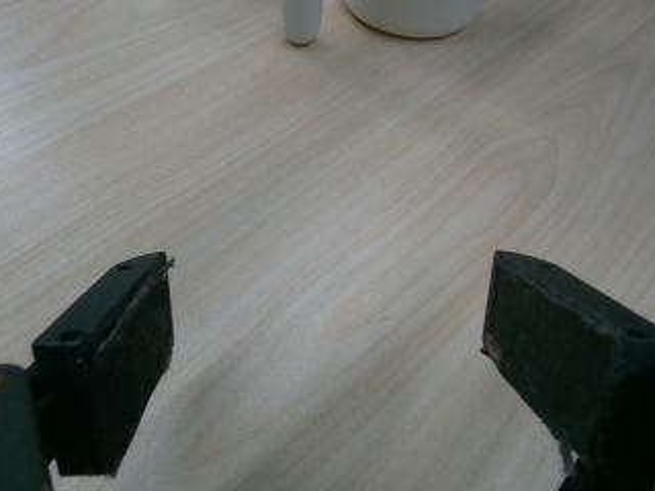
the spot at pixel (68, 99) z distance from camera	173mm
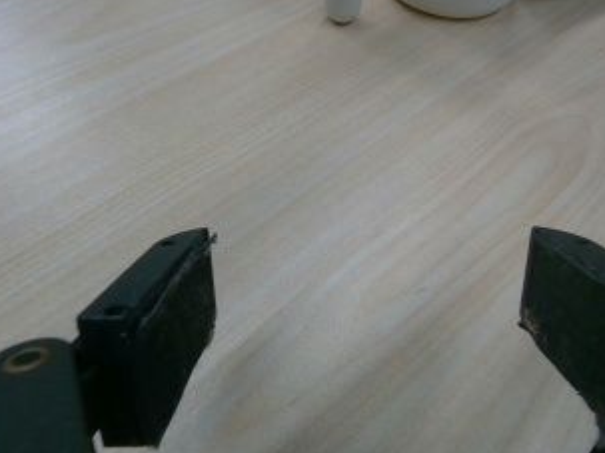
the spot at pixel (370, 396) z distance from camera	116mm
